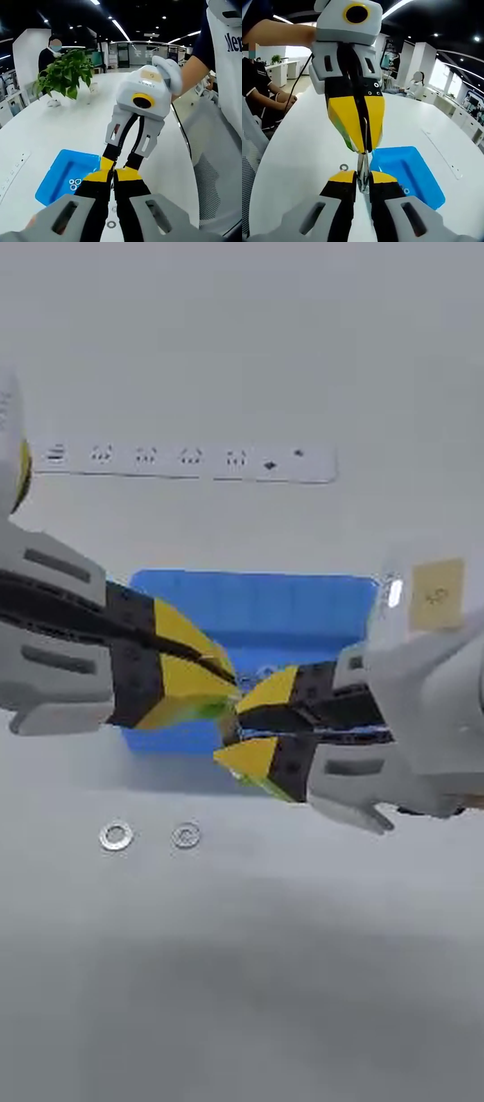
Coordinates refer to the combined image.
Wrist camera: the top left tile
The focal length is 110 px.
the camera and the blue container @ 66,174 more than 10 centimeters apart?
yes
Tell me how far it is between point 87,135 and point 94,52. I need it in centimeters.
~160.5 centimeters
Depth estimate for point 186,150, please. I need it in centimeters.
~30.4 centimeters
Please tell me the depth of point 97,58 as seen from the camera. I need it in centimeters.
~151.7 centimeters
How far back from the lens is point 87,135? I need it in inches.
~15.3 inches
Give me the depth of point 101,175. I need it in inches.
~3.7 inches
